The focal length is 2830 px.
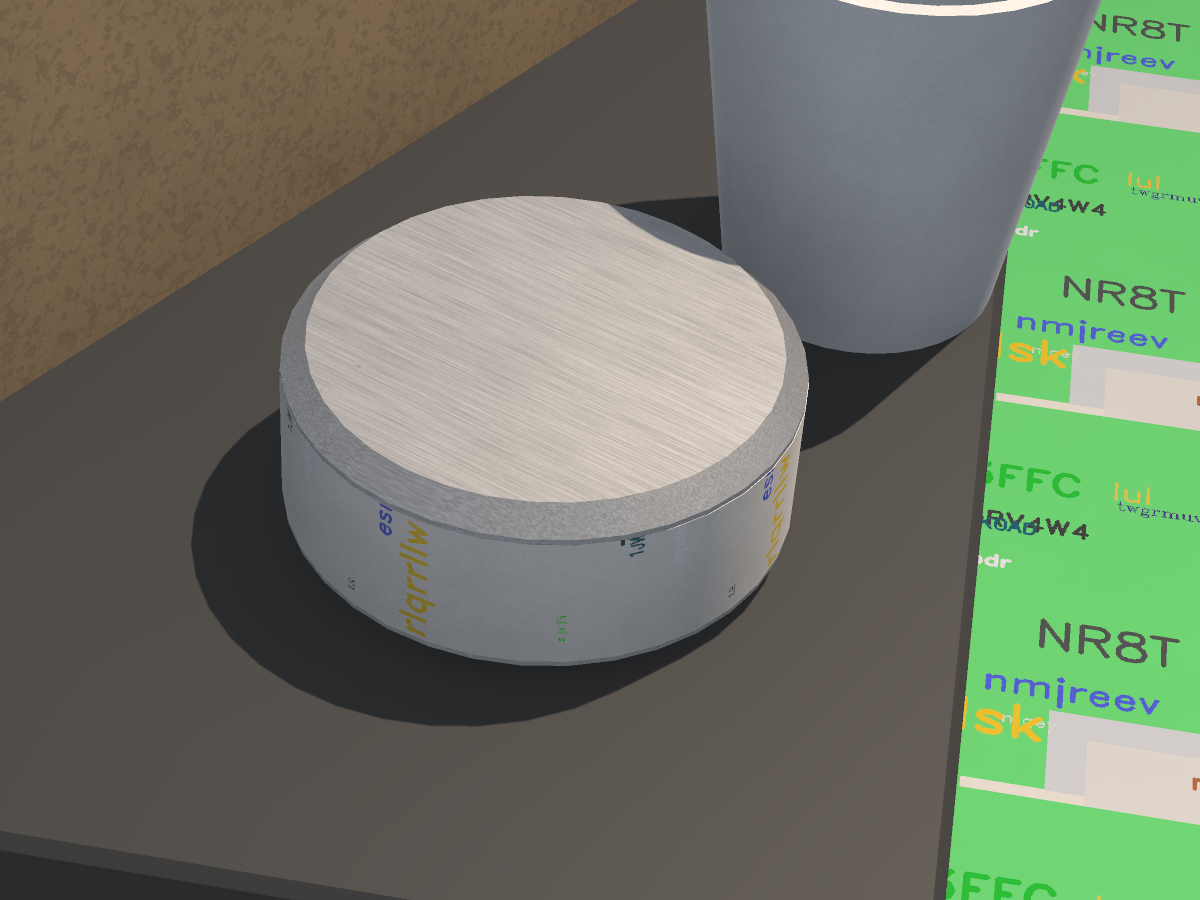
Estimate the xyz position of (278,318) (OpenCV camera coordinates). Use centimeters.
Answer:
(-5.8, -2.4, 50.9)

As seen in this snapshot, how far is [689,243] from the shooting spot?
474 mm

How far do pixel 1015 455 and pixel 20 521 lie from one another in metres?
1.200

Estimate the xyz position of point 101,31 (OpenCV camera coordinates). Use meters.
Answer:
(-0.082, -0.068, 0.464)

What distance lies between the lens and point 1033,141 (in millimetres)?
486

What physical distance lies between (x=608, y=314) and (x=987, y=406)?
0.268 feet

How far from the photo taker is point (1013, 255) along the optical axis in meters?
1.760

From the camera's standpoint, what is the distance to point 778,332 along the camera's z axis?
45.8cm

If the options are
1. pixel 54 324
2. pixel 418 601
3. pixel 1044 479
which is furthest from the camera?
pixel 1044 479

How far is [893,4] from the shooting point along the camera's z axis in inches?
17.81

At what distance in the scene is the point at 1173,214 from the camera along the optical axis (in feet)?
5.912

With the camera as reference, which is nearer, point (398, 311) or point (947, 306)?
point (398, 311)

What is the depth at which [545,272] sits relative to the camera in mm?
466

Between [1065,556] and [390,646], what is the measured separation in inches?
45.11

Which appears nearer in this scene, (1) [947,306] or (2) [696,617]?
(2) [696,617]

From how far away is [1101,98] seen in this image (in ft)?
6.220

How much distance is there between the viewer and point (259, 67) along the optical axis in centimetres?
50.2

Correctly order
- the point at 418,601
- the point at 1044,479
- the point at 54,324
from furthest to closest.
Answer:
the point at 1044,479 > the point at 54,324 > the point at 418,601

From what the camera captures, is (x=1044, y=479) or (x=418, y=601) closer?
(x=418, y=601)

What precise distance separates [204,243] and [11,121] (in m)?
0.063

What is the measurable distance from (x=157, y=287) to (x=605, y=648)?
0.395 ft

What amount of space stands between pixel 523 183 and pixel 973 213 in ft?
0.317

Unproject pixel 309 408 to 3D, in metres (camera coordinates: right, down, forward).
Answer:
(-0.045, -0.006, 0.440)
